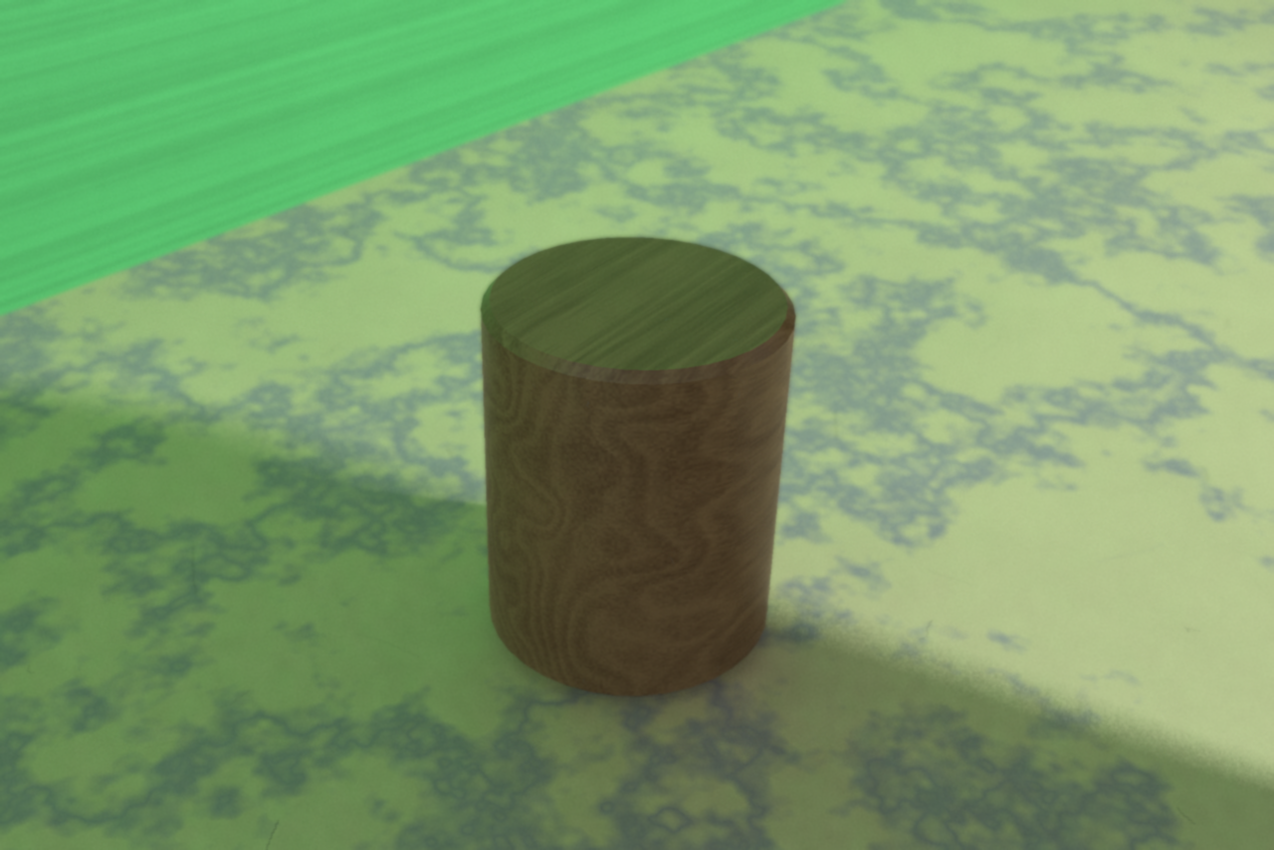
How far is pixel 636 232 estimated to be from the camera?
1.259 ft

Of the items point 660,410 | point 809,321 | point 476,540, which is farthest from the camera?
point 809,321

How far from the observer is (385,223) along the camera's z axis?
38.4 cm

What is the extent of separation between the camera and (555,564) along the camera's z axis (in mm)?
217

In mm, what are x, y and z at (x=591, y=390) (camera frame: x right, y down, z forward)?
(-6, -5, 198)

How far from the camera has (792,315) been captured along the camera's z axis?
8.45 inches

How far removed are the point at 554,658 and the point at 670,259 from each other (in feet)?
0.217

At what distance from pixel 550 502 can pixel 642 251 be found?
1.81 inches

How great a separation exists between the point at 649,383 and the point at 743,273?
0.037 metres

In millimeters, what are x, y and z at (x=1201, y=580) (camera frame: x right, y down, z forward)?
(103, 28, 259)

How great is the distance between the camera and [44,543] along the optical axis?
25.8 centimetres

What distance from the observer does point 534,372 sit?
0.201 metres

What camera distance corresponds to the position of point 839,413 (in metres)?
0.306

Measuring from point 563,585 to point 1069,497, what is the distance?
11.6cm

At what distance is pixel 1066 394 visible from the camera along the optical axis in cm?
31.6

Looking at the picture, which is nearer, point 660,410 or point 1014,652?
point 660,410

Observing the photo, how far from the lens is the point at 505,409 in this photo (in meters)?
0.210

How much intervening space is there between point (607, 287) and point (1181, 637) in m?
0.117

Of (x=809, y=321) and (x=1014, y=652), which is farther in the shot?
(x=809, y=321)

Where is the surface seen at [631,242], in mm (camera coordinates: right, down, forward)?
(-1, -30, 233)

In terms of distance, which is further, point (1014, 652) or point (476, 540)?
point (476, 540)

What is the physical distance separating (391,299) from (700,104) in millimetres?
170

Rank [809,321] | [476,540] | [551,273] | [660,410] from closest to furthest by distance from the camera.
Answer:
[660,410] → [551,273] → [476,540] → [809,321]
